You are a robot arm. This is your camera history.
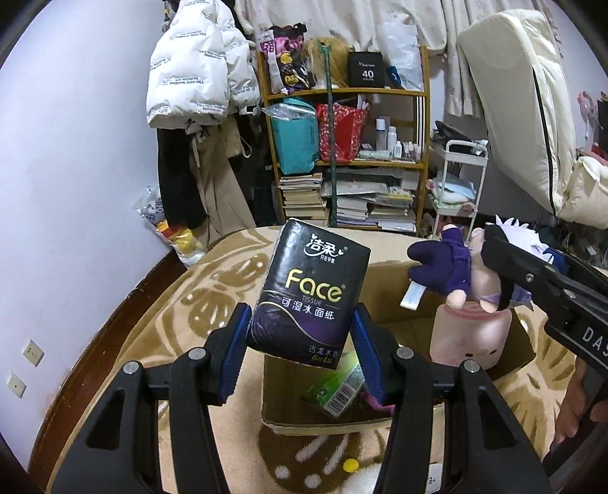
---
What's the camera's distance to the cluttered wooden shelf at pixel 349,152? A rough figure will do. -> Around 36 in.
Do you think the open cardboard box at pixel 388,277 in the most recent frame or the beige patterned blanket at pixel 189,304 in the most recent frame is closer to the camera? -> The open cardboard box is nearer the lens.
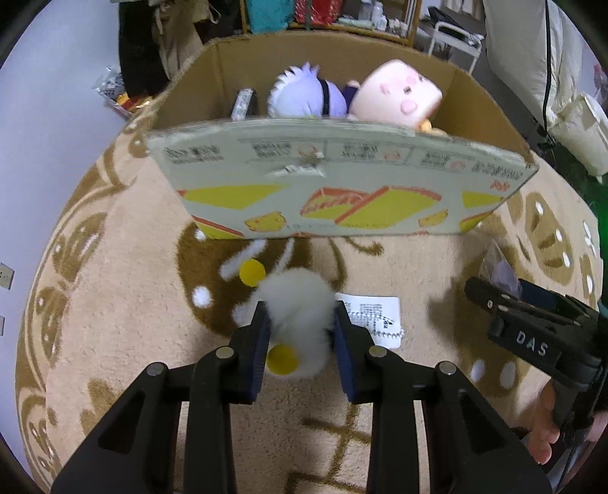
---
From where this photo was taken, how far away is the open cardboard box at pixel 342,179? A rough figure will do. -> Close to 5 in.
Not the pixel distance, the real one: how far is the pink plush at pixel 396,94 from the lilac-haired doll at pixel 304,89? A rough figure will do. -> Just about 3 in.
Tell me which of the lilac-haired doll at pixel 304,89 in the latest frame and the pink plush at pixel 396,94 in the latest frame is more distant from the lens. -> That's the lilac-haired doll.
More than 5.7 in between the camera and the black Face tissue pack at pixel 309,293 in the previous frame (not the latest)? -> No.
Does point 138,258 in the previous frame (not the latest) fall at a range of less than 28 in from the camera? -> No.
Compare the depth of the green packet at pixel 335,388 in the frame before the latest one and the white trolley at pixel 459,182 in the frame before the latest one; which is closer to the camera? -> The green packet is nearer the lens.
